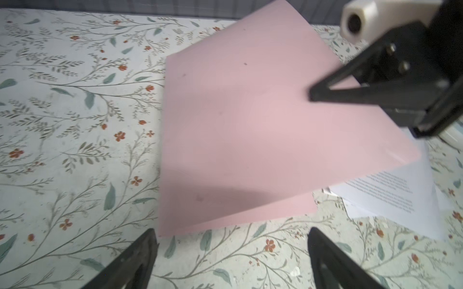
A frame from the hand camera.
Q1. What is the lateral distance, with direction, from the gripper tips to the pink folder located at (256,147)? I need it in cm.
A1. 2.7 to the right

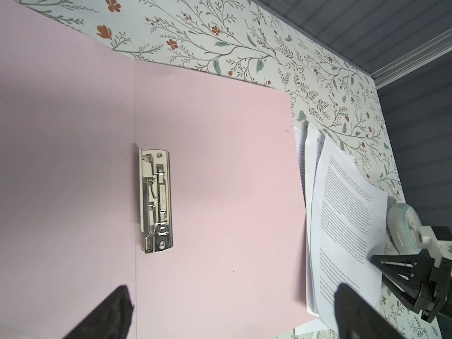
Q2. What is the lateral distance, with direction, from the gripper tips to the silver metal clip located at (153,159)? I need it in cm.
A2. 8.0 to the left

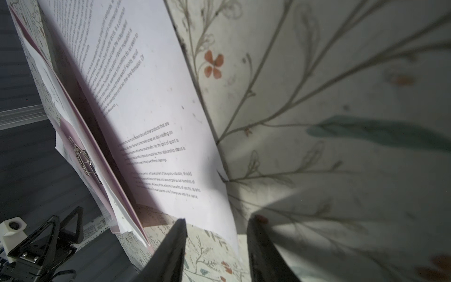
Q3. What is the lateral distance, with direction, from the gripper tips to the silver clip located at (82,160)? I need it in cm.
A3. 29.9 to the left

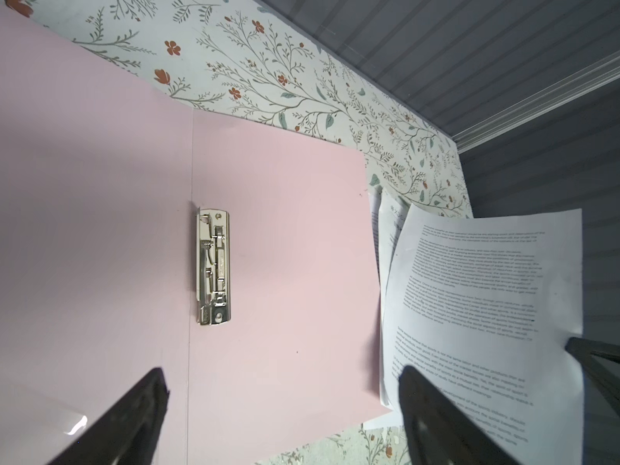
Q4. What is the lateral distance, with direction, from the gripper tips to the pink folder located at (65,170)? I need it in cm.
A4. 16.0 to the left

